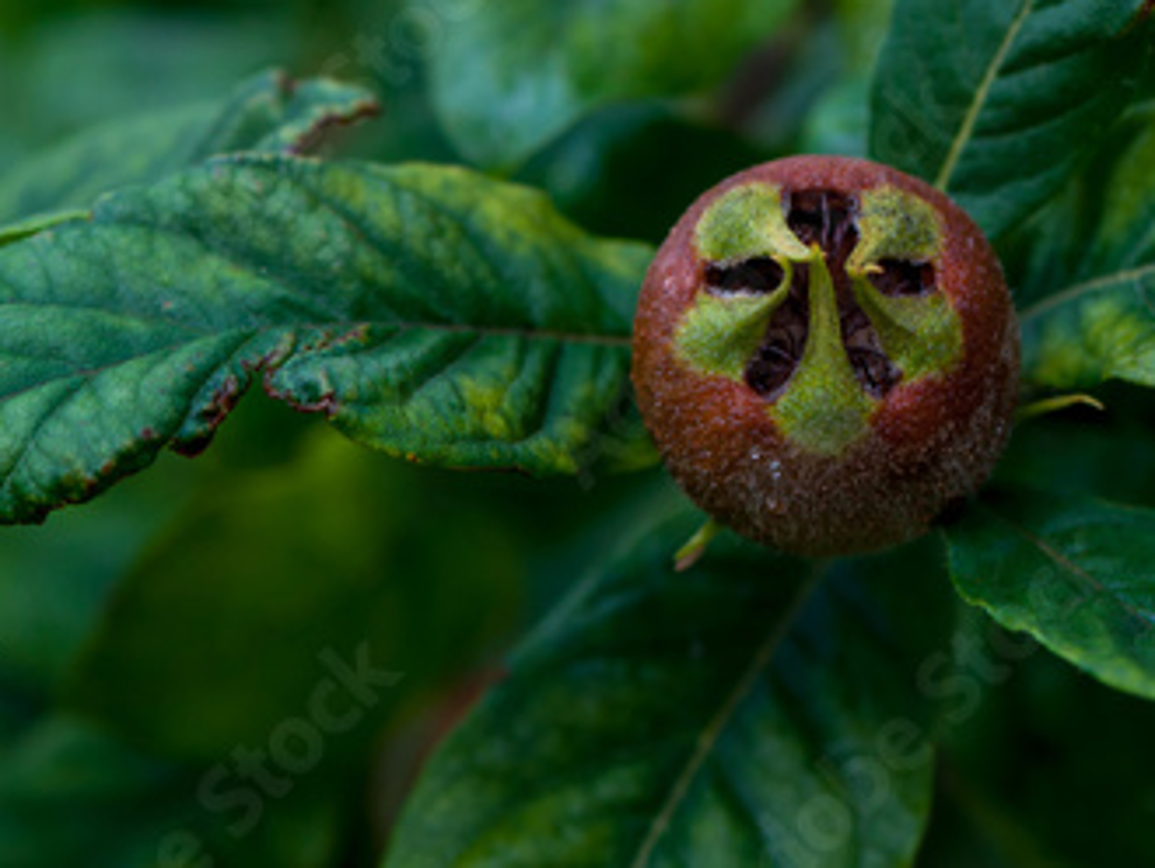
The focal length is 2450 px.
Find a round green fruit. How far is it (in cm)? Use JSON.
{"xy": [827, 355], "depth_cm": 22.9}
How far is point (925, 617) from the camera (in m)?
0.284
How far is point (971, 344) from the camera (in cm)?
23.4
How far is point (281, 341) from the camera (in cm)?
24.1
